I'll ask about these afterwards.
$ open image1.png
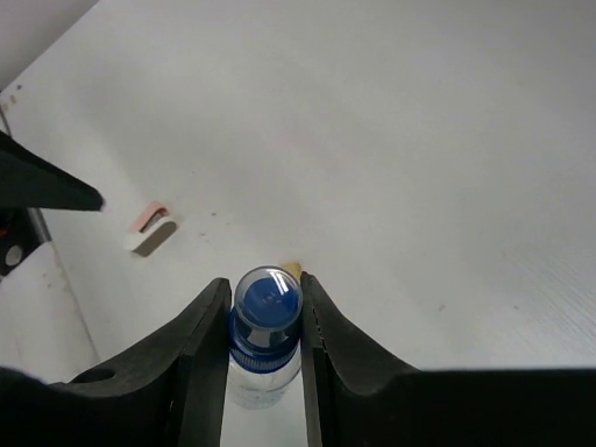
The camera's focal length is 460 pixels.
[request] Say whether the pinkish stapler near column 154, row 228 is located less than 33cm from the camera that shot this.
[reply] No.
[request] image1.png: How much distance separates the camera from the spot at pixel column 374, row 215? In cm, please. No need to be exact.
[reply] Approx. 46cm.
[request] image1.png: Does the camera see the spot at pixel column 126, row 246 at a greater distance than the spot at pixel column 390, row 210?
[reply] Yes.
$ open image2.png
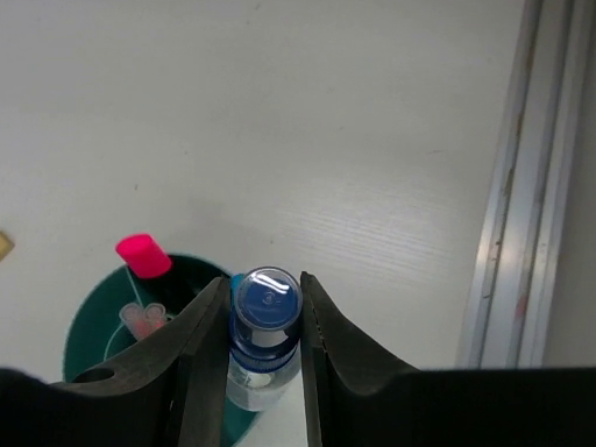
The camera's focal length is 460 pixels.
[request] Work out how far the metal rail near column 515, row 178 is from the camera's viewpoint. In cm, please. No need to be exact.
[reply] Approx. 42cm.
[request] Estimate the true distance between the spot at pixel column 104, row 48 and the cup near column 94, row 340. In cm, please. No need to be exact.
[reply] Approx. 31cm.
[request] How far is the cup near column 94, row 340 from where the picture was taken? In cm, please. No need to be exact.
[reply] Approx. 34cm.
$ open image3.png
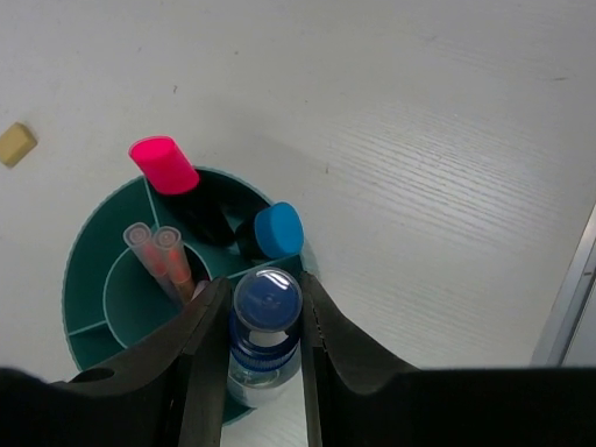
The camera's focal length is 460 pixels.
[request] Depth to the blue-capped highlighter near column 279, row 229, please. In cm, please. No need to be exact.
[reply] Approx. 22cm.
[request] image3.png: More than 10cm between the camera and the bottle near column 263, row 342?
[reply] Yes.
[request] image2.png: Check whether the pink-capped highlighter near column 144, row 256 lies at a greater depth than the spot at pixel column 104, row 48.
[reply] No.
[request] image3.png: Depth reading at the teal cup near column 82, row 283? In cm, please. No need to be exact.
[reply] Approx. 28cm.
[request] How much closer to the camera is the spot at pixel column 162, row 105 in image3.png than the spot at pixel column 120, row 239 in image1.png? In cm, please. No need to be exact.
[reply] 20cm.
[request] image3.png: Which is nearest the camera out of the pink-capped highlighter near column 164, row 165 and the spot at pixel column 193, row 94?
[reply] The pink-capped highlighter near column 164, row 165.
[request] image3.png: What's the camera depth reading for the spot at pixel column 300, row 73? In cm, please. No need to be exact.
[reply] Approx. 36cm.
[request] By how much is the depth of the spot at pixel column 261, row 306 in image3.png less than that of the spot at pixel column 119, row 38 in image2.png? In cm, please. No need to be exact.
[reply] 36cm.
